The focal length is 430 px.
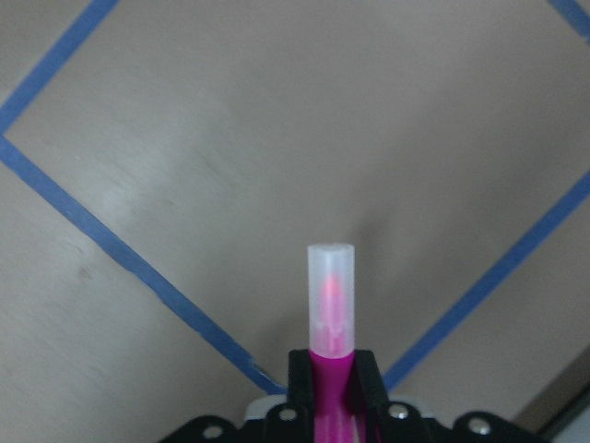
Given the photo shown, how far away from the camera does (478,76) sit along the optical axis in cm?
21.3

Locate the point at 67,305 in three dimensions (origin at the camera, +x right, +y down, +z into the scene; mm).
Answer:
(-121, 44, 225)

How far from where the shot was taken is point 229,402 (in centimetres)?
23.3

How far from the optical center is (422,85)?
8.40 inches

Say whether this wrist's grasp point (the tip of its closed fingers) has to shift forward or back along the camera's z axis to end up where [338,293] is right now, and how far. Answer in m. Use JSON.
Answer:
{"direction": "back", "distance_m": 0.019}

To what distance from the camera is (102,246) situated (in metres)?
0.22

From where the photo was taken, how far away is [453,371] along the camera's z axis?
0.755 ft

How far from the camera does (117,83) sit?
0.21 m

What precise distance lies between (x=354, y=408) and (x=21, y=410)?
0.673 ft

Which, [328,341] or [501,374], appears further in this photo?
[501,374]

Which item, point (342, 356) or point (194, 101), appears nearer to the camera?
point (342, 356)

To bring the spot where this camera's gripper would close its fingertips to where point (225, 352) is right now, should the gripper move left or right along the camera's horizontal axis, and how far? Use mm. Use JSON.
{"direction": "left", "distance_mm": 51}

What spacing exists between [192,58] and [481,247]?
0.577 ft

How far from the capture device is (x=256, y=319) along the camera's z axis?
0.745 ft

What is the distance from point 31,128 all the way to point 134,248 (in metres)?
0.08

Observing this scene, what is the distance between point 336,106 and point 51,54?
0.14 m

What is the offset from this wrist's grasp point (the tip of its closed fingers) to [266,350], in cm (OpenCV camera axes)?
(-2.9, 1.1, 6.9)

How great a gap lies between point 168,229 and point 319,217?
78 millimetres

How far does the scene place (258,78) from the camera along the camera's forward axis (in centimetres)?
21.2

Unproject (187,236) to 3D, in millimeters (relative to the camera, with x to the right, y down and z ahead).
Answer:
(-57, 7, 221)

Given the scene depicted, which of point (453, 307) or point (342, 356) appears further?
point (453, 307)

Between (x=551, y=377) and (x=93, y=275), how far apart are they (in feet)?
0.82

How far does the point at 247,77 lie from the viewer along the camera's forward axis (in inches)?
8.34

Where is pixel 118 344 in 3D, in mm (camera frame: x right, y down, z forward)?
(-96, 65, 228)

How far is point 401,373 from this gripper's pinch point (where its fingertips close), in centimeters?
8.7
